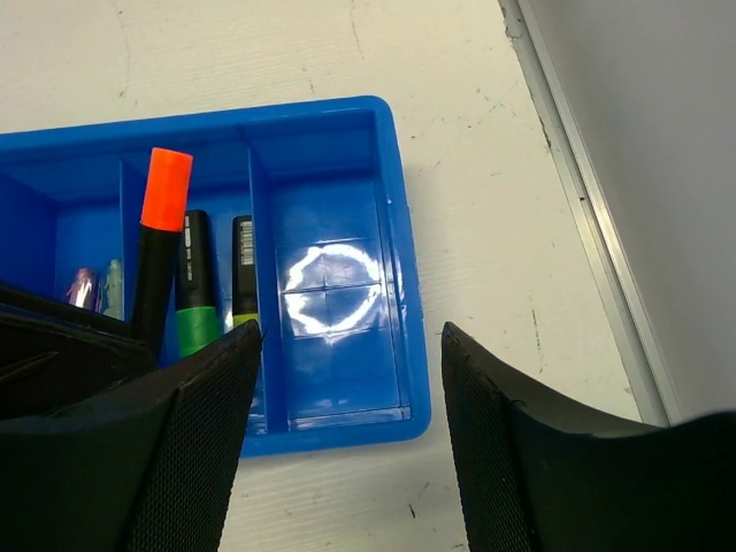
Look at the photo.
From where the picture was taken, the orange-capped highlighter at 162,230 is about 186 millimeters away.
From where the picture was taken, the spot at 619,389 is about 315 millimeters away.
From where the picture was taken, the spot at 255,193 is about 293 millimeters away.
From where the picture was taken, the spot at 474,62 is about 365 millimeters away.
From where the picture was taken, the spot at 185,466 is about 90 millimeters away.
